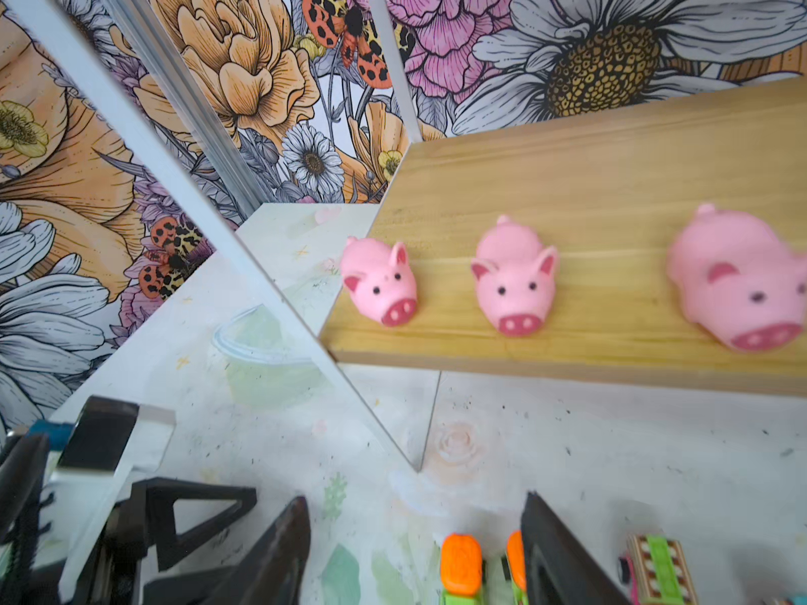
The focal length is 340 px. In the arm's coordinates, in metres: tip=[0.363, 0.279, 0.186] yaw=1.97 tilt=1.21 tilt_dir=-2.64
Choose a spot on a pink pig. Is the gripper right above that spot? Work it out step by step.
Pink pig: at (742, 278)
Going straight down, the gripper lands at: (478, 579)
Offset right in the image ≈ 0.106 m
Offset up in the image ≈ 0.051 m
Image right, in the arm's axes = (cos(yaw), sin(yaw)) = (cos(1.97), sin(1.97)) = (-0.389, 0.921)
Image up, in the arm's axes = (-sin(yaw), cos(yaw)) = (-0.921, -0.389)
Move = offset right × image right + offset up × image up = 0.106 × (-0.389, 0.921) + 0.051 × (-0.921, -0.389) = (-0.088, 0.078) m
Target = tip + move = (0.363, 0.279) + (-0.088, 0.078) = (0.275, 0.357) m
Length of the move = √((-0.088)² + 0.078²) = 0.118 m
Lined up (within 0.02 m)? 0.118 ≥ 0.02, so no
